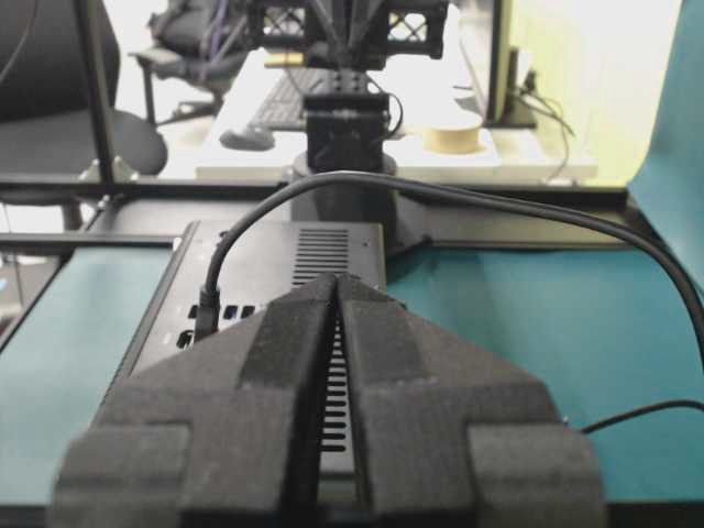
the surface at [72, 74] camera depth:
1.58 m
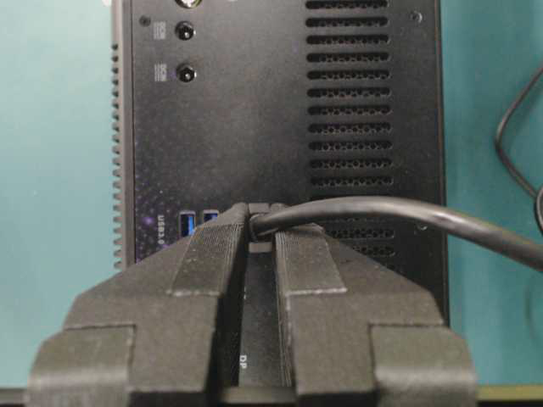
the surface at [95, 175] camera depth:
0.37 m
